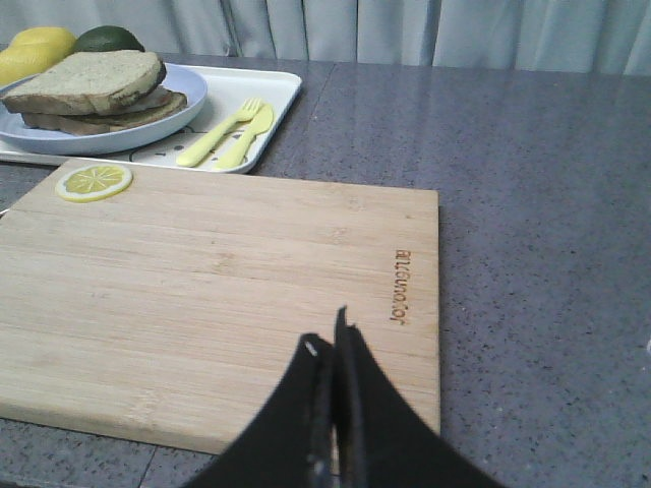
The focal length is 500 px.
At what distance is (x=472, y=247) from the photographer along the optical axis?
37.4 cm

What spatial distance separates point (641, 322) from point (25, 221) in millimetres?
428

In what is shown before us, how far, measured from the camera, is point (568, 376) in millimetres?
281

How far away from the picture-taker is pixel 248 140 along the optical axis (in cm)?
50.3

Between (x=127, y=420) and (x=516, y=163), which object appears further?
(x=516, y=163)

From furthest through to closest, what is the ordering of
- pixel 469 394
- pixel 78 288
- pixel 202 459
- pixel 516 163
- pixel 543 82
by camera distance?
pixel 543 82
pixel 516 163
pixel 78 288
pixel 469 394
pixel 202 459

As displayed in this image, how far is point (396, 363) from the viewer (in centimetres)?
26.8

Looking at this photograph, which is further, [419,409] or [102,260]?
[102,260]

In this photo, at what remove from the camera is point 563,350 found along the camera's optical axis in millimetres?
296

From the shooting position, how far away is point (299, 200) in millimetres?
397

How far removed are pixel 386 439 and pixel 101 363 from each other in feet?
0.786

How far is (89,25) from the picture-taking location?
30.18 inches

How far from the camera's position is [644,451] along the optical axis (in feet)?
0.803

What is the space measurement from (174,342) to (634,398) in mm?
251

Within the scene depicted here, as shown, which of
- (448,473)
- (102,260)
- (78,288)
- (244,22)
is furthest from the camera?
(244,22)

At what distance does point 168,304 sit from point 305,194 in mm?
147

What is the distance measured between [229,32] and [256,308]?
55.4cm

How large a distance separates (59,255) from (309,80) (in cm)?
42.3

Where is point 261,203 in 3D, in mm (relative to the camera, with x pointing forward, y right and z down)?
(393, -47, -22)

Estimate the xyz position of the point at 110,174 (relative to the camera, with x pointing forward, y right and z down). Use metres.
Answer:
(0.425, -0.179, -0.049)

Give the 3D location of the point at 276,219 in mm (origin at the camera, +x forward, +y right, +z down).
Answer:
(376, -35, -10)

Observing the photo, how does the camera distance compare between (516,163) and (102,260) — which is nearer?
(102,260)

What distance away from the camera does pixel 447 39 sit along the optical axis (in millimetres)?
684
